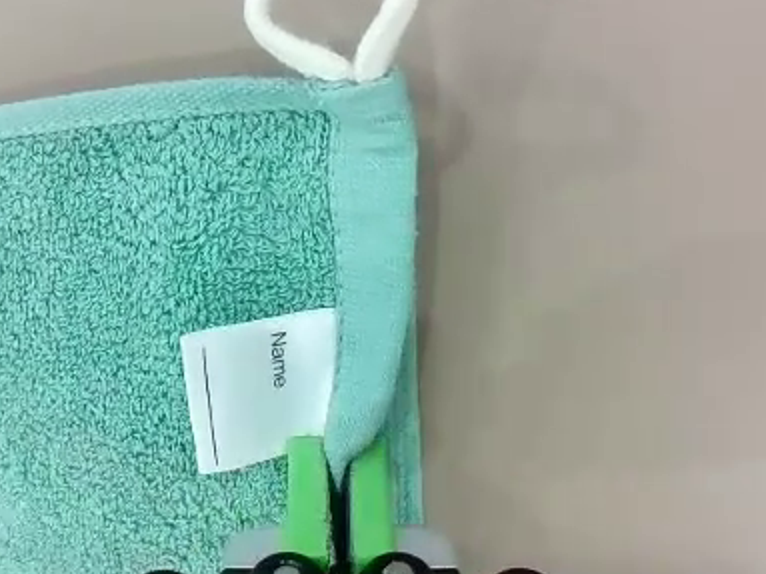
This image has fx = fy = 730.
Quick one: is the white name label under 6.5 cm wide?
yes
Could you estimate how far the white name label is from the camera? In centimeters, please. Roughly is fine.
14 cm
